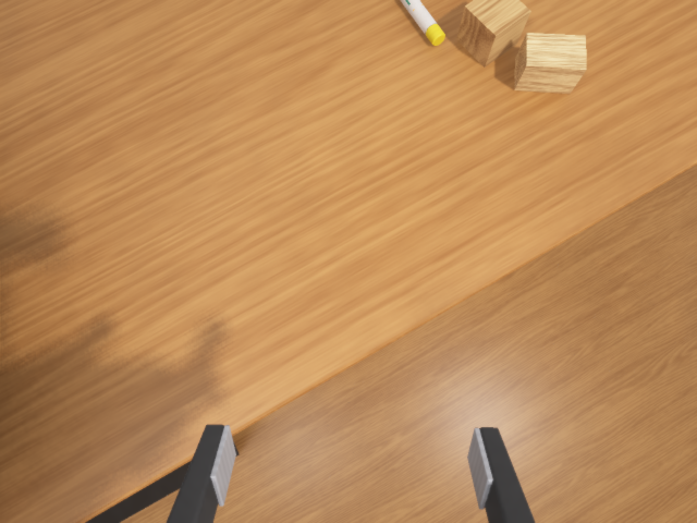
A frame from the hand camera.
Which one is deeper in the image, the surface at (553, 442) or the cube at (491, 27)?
the surface at (553, 442)
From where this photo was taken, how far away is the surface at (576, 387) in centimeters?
about 112 centimeters
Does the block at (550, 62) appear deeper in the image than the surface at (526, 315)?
no
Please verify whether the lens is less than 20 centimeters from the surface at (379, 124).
no
